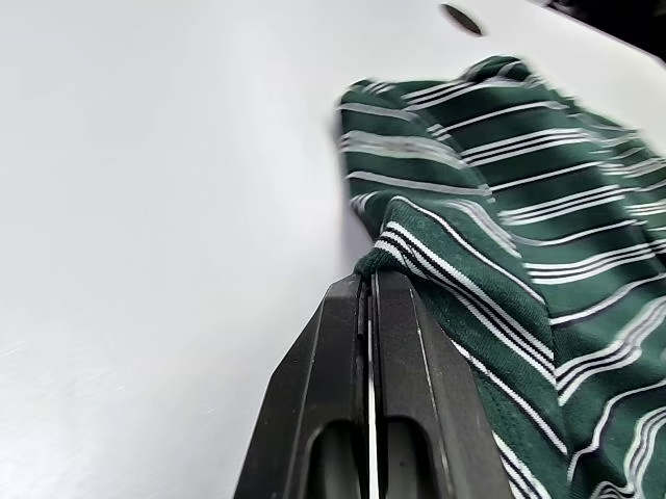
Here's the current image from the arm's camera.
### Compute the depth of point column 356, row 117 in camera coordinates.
18.2cm

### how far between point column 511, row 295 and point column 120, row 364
13.8cm

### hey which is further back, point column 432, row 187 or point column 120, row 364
point column 432, row 187

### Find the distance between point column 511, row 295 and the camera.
10.6cm

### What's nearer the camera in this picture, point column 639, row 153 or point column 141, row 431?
point column 141, row 431

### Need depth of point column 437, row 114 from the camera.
19.6cm

